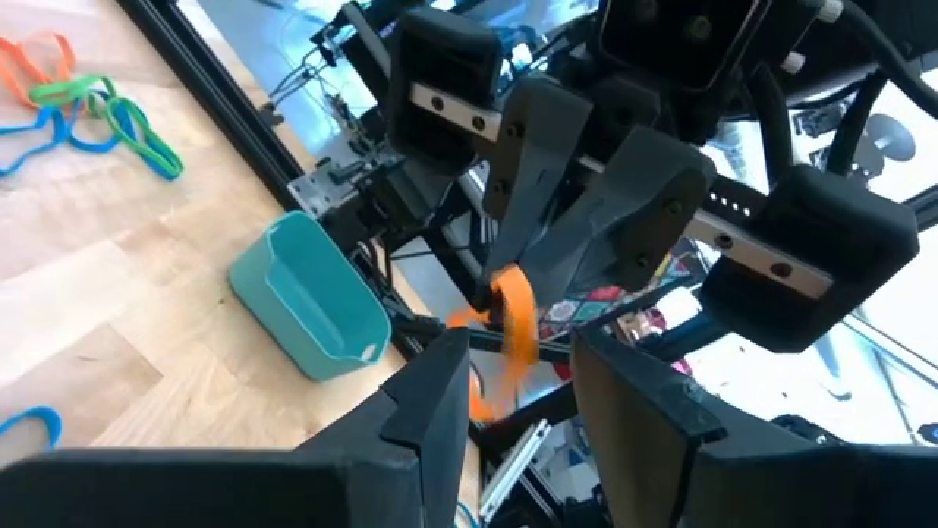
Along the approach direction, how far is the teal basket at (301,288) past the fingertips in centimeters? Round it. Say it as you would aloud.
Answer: Thirty-six centimetres.
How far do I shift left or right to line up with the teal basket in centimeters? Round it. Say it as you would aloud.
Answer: Left: nineteen centimetres.
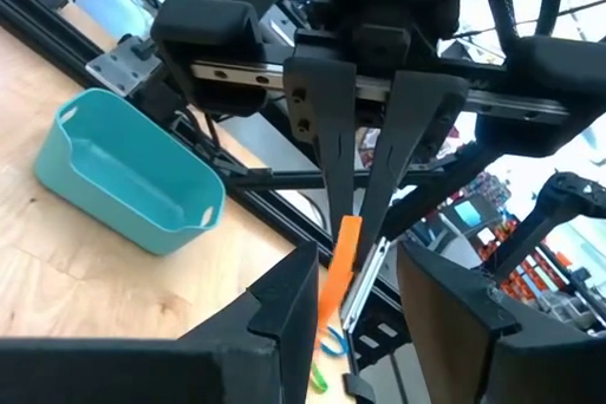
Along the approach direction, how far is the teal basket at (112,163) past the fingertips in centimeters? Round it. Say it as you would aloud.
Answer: Twenty-seven centimetres.
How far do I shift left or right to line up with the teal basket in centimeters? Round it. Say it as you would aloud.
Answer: Left: twenty-two centimetres.
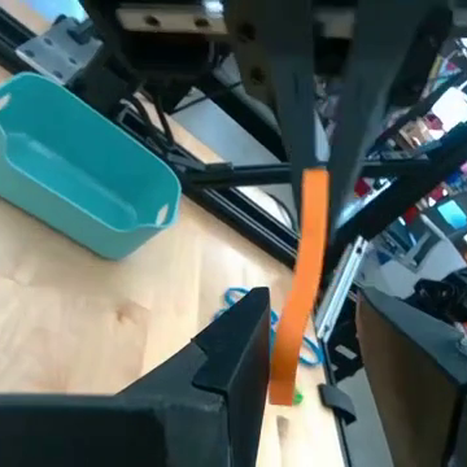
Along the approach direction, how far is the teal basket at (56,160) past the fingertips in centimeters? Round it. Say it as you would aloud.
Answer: Twenty-eight centimetres.
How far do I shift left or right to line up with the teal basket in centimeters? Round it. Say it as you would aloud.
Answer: Left: twenty-one centimetres.
